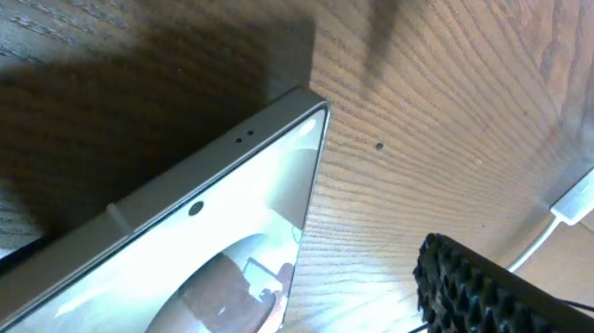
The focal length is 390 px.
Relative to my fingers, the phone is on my left.
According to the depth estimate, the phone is 86mm from the camera.
